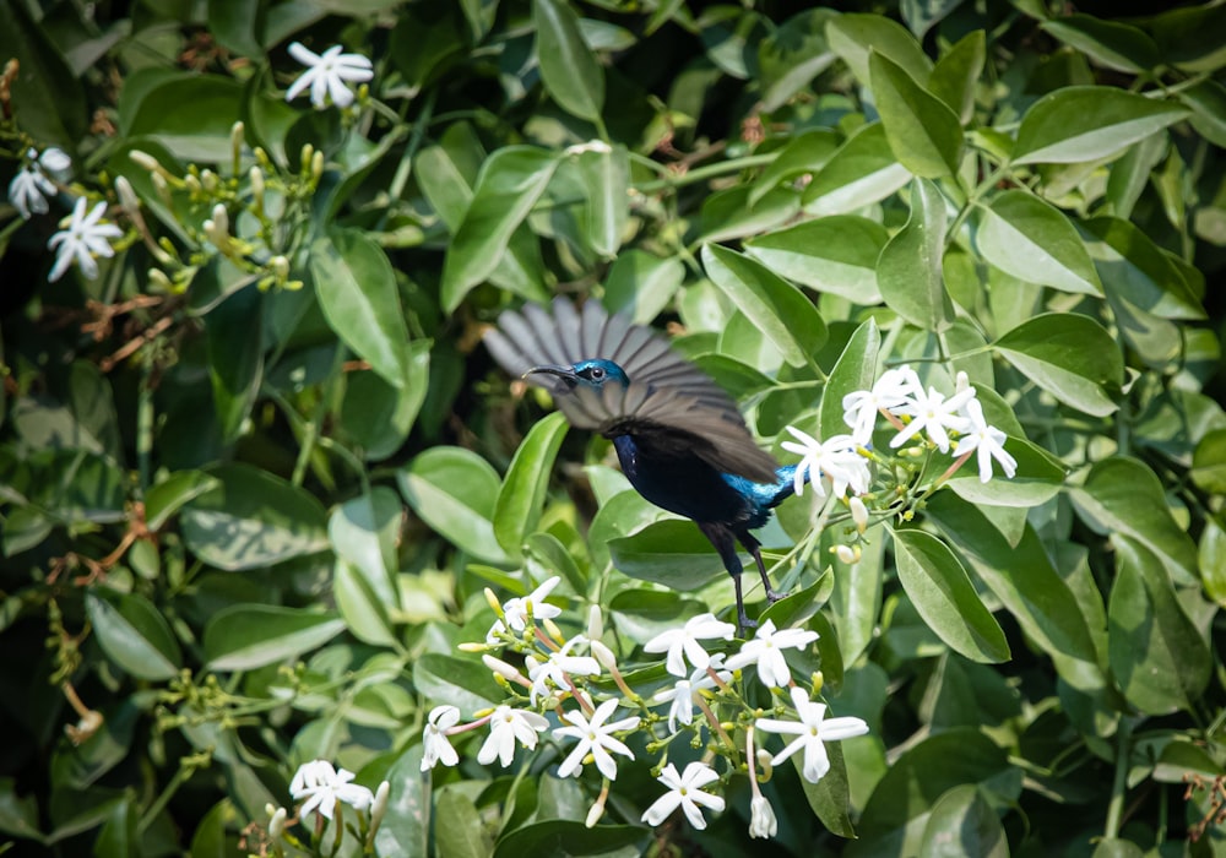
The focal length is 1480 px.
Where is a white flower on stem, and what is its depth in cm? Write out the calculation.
Location: (810, 734)
Edge pixels: (755, 726), (867, 732)
Apparent size = sqrt((867 - 755)^2 + (732 - 726)^2) = 112 px
Actual size ≈ 1.7 cm
Depth = focal length * actual size / apparent size = 1480 * 1.7 / 112 = 22.5 cm
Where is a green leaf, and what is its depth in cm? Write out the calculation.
Location: (1089, 124)
Edge pixels: (1018, 137), (1184, 107)
Apparent size = sqrt((1184 - 1018)^2 + (137 - 107)^2) = 169 px
Actual size ≈ 3.3 cm
Depth = focal length * actual size / apparent size = 1480 * 3.3 / 169 = 28.9 cm
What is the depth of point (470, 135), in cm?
35.0
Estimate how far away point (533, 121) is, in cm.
36.4
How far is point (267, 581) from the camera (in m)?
0.361
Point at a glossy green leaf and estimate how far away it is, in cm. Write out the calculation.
Location: (1024, 587)
Edge pixels: (940, 492), (1102, 683)
Apparent size = sqrt((1102 - 940)^2 + (683 - 492)^2) = 250 px
Actual size ≈ 4.4 cm
Depth = focal length * actual size / apparent size = 1480 * 4.4 / 250 = 26.0 cm
